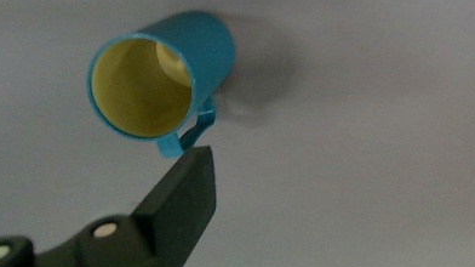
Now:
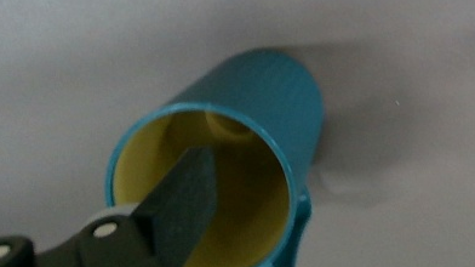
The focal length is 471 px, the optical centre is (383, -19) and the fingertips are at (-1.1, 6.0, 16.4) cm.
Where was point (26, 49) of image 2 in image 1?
out of view
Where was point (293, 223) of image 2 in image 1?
[195, 124]
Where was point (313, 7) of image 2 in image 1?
out of view
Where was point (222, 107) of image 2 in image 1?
[167, 42]
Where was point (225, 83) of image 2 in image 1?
[169, 26]
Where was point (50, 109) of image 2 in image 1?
[53, 25]
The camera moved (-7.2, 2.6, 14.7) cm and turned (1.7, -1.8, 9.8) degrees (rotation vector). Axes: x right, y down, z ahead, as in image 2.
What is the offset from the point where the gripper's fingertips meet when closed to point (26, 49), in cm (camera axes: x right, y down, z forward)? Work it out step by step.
In image 1: out of view, so can't triangulate
Estimated depth: about 28.7 cm
Right of the camera: about -22.1 cm
Down from the camera: about 4.2 cm
From the fingertips = (right, down, depth) - fingertips = (-22.1, 4.2, 28.7) - (-1.1, 6.0, 16.4) = (-21.0, -1.8, 12.3) cm
Would closing now pinch that exact spot? no
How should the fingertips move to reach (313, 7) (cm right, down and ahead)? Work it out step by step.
In image 1: out of view, so can't triangulate
Estimated depth: about 27.9 cm
Right of the camera = (x - centre x) * depth / focal length = (313 - 383) * 27.9 / 471 = -4.1 cm
Down from the camera = (y - centre y) * depth / focal length = (7 - (-19)) * 27.9 / 471 = 1.5 cm
From the fingertips = (right, down, depth) - fingertips = (-4.1, 1.5, 27.9) - (-1.1, 6.0, 16.4) = (-3.0, -4.5, 11.5) cm
Would closing now pinch that exact spot? no
